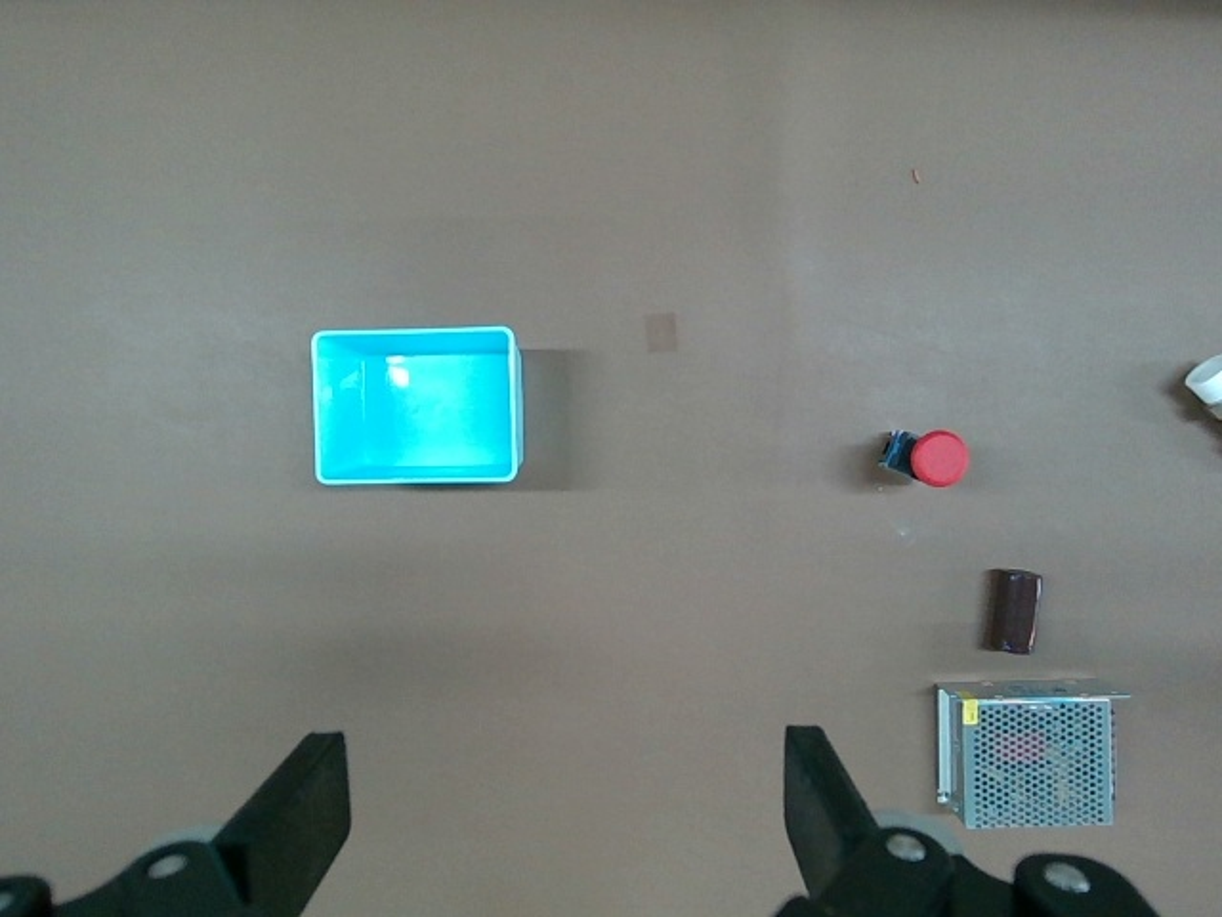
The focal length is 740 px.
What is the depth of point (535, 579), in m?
0.588
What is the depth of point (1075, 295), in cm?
56.3
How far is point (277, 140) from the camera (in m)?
0.580
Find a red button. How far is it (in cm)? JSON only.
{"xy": [940, 453], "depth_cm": 50.0}
